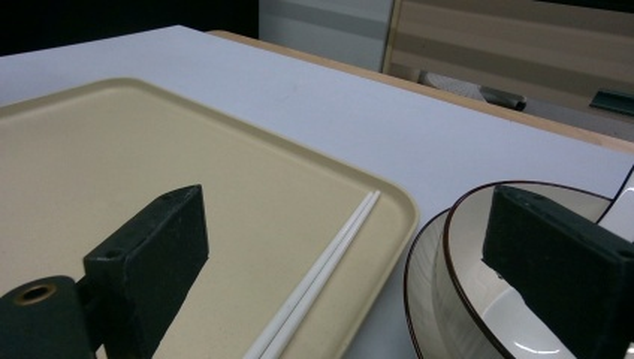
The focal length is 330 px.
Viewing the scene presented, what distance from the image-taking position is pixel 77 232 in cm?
20.3

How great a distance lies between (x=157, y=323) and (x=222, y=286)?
0.385 feet

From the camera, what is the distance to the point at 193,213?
0.263 ft

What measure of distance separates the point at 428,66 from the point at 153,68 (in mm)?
1183

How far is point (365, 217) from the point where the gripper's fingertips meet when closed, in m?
0.121

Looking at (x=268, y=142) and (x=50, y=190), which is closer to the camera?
(x=50, y=190)

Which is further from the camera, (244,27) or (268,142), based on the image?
(244,27)

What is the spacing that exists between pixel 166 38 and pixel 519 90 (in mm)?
1202

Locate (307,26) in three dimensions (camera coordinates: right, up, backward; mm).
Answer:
(-42, 709, -1503)

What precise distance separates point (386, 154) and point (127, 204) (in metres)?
0.215

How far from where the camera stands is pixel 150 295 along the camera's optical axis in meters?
0.064

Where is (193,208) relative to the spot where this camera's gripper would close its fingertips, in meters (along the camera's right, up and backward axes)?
(-0.039, -0.001, 0.032)

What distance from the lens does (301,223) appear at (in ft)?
0.727

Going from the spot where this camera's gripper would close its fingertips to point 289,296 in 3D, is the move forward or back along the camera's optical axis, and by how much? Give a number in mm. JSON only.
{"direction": "forward", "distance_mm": 63}

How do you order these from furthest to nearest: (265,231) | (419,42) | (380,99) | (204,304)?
(419,42), (380,99), (265,231), (204,304)

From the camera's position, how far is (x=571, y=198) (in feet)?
0.508

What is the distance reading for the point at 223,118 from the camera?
32.0cm

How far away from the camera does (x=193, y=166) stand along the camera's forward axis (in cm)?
26.5

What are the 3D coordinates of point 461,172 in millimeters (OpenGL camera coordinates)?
(127, 6, -285)

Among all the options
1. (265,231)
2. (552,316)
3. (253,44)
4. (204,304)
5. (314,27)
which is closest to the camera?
(552,316)

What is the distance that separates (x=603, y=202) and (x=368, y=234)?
0.122m

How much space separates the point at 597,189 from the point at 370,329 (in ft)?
0.828

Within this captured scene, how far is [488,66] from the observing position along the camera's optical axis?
122.3 cm

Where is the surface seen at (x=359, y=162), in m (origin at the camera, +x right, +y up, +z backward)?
(0.038, 0.015, -0.289)

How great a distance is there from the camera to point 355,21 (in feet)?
4.507

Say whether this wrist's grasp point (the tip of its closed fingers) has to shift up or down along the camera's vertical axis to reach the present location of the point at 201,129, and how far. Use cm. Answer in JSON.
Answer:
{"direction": "up", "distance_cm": 5.5}

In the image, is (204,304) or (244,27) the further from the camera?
(244,27)
